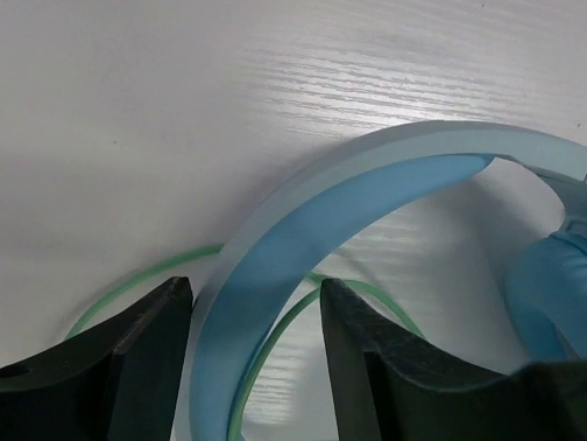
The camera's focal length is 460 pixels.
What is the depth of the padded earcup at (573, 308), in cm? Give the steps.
True size: about 3.8 cm
Opposite edges: (572, 234), (575, 351)
Size in pixels = sqrt((575 - 572)^2 + (351 - 234)^2) = 117 px
Depth = focal length * true size / size in pixels = 460 * 3.8 / 117 = 14.9 cm
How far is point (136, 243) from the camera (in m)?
0.179
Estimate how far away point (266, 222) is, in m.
0.136
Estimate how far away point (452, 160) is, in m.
0.130
